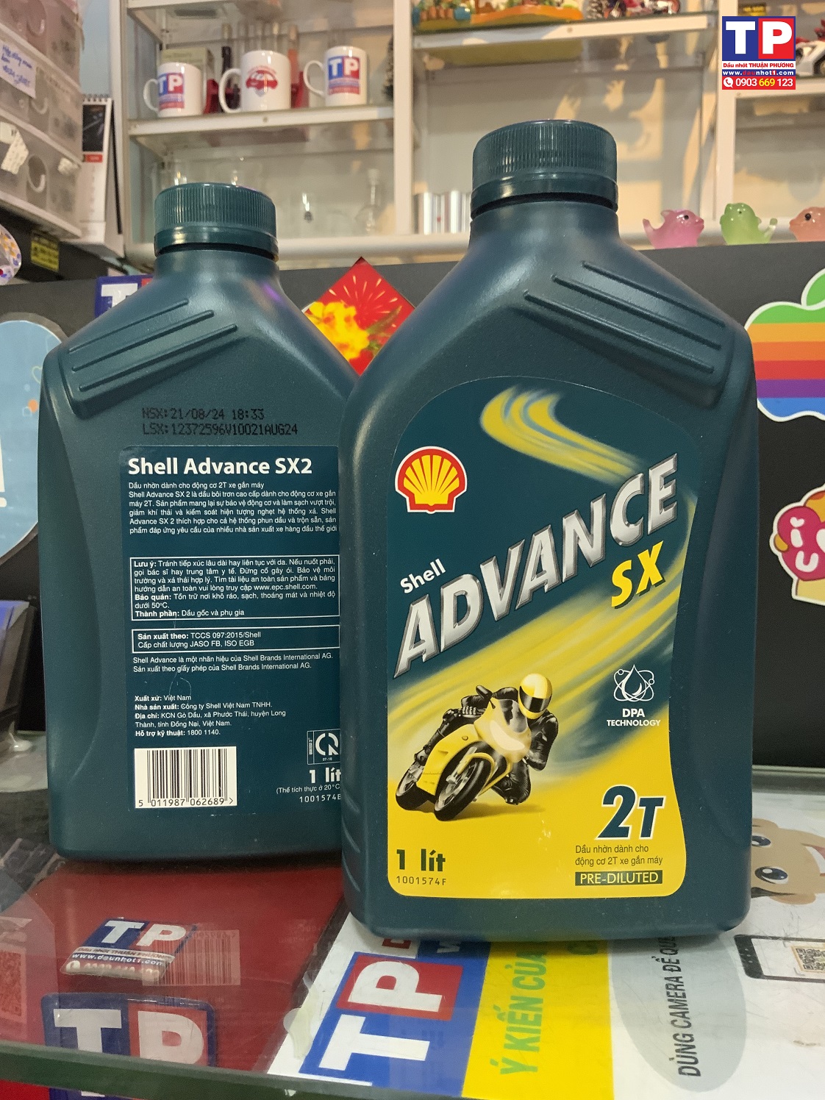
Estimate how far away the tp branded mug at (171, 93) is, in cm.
172.6
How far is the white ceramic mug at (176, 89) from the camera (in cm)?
172.6
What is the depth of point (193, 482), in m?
0.282
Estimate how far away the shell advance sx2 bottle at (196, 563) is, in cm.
31.5
